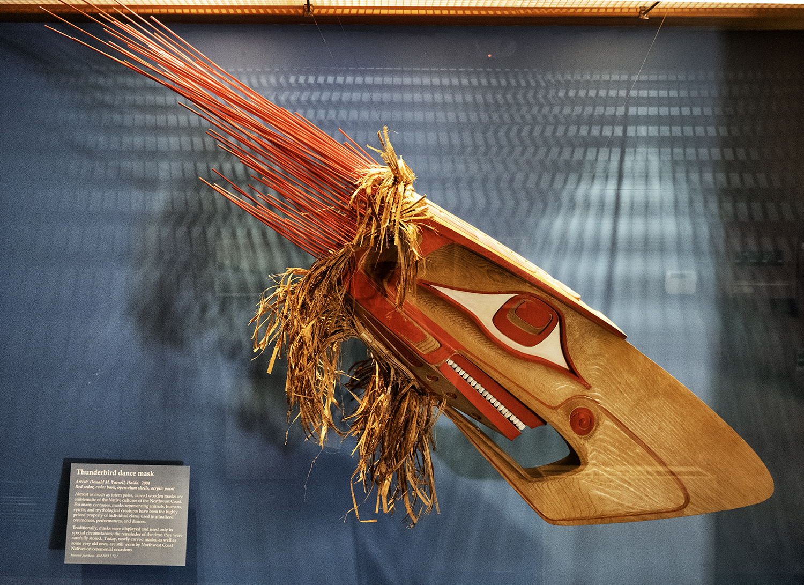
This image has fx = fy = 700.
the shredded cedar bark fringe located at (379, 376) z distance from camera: 39 in
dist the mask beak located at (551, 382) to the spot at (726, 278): 15 in
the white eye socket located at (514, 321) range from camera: 36 in
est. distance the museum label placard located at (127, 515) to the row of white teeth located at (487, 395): 23 in
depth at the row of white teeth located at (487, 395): 37 in
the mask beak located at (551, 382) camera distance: 36 in
